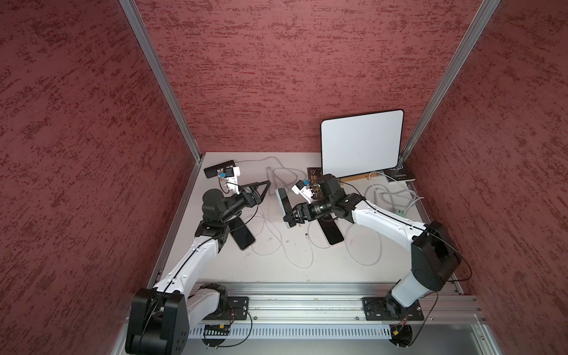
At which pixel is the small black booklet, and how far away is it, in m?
(402, 173), 1.151 m
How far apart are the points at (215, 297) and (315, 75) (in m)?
0.887
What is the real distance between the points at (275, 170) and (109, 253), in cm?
74.6
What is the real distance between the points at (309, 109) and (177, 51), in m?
0.597
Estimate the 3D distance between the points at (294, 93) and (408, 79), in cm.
49.6
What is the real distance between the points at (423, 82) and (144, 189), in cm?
123.9
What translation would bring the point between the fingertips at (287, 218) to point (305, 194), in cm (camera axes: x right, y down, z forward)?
6.3, -9.1, -2.4
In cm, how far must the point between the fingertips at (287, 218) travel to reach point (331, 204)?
18.8
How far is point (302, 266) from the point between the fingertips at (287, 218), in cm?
22.1
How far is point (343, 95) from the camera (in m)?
0.974
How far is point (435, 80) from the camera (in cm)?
93.1
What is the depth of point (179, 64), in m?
0.877
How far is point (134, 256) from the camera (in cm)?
77.0
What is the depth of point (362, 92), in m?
0.971
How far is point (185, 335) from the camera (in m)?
0.434
